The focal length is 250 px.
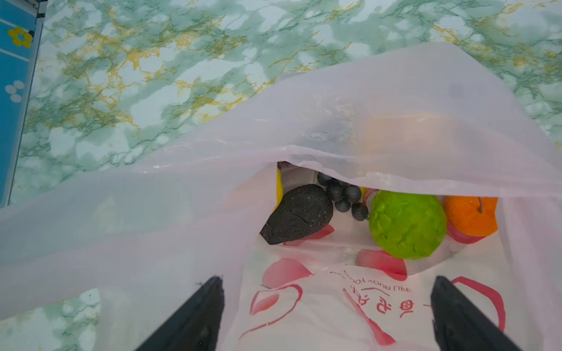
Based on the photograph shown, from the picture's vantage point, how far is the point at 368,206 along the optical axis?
10.30 inches

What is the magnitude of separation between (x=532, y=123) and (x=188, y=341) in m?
0.269

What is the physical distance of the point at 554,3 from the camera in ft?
0.752

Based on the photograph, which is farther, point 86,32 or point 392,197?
point 86,32

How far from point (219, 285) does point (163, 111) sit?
330 mm

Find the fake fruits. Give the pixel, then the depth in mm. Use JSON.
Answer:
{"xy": [397, 210], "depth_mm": 212}

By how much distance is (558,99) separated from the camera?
0.227 metres

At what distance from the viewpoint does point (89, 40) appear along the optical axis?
0.418m

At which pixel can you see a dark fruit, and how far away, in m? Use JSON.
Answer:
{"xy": [297, 217], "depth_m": 0.260}

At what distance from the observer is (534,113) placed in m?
0.233

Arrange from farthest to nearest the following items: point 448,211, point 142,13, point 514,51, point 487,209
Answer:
1. point 142,13
2. point 514,51
3. point 448,211
4. point 487,209

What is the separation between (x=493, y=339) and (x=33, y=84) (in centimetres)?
59.4

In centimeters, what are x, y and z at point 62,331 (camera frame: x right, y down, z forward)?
(-26.6, 17.8, 38.6)

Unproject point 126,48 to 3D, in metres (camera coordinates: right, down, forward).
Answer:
(-0.224, -0.179, 0.397)

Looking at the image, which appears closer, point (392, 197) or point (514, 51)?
point (392, 197)

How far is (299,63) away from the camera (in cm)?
31.8

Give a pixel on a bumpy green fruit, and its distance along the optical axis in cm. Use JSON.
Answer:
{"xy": [412, 229], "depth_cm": 20.6}

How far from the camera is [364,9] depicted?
297 millimetres

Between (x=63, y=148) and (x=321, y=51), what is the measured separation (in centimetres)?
38.8

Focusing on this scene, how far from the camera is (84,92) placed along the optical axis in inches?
16.18
